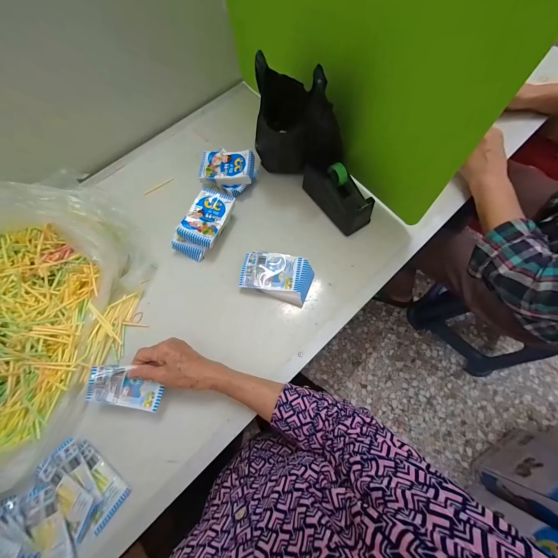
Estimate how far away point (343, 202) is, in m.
0.47
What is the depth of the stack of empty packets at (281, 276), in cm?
46.0
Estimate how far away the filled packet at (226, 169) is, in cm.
52.7
